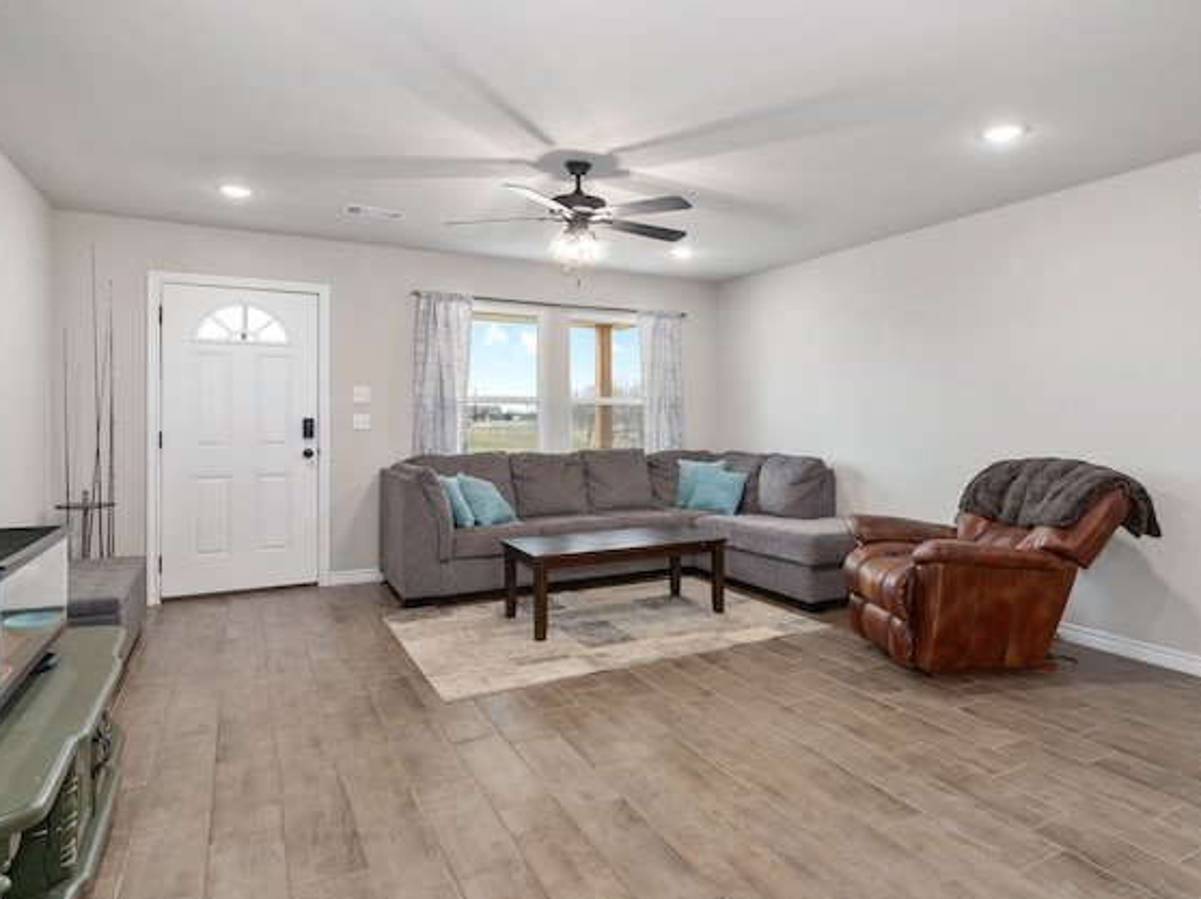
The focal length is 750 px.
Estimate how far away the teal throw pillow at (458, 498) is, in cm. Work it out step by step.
Endpoints: (446, 475), (467, 528)
Physical span ≈ 37.7 cm
Apparent span = √((467 - 446)² + (528 - 475)²) = 57 px
Distance from the camera = focal length × physical span / apparent span = 750 × 37.7 / 57 = 496.1 cm
